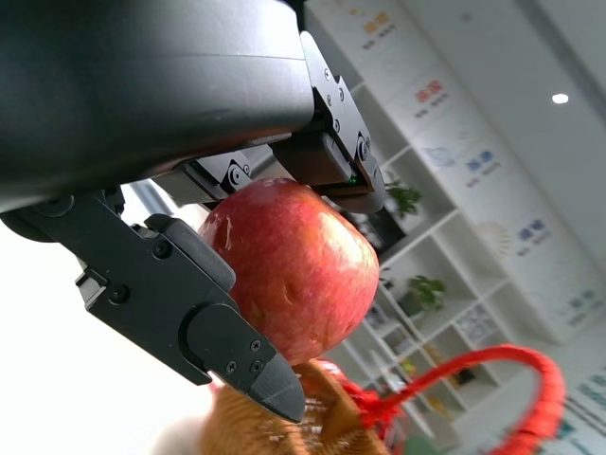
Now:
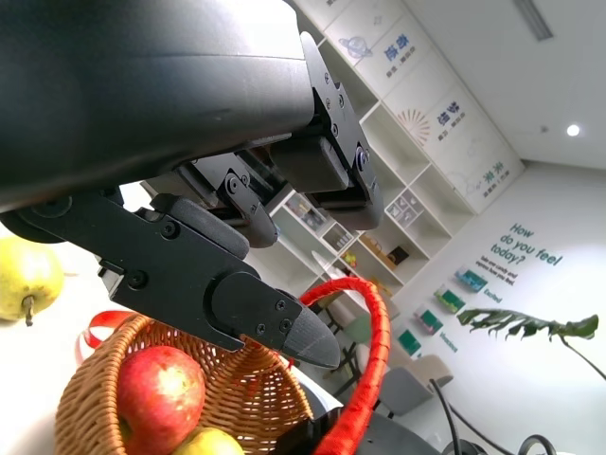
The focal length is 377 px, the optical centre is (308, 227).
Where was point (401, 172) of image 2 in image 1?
[475, 283]
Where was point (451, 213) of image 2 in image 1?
[529, 337]
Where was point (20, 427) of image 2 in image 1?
[123, 406]
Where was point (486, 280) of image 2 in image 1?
[572, 426]
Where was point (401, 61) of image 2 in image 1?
[484, 174]
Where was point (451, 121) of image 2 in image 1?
[533, 239]
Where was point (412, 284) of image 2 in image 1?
[477, 412]
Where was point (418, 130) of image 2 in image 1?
[496, 243]
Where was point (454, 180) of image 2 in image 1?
[534, 301]
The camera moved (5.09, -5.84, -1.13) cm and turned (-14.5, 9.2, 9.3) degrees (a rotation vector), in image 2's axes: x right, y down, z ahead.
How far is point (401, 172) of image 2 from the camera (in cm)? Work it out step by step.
Match in image 1: (475, 283)
Lens distortion: small
Without the rotation = (475, 283) rotated by (14.5, -9.2, -9.3) degrees = (406, 165)
Parallax in y = 165 - 172 = -7 px, too small to triangulate
Estimated depth: about 400.7 cm
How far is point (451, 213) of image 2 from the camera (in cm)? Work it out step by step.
Match in image 1: (529, 337)
Lens distortion: small
Without the rotation = (529, 337) rotated by (14.5, -9.2, -9.3) degrees = (455, 206)
Parallax in y = 206 - 213 = -7 px, too small to triangulate
Estimated depth: about 417.6 cm
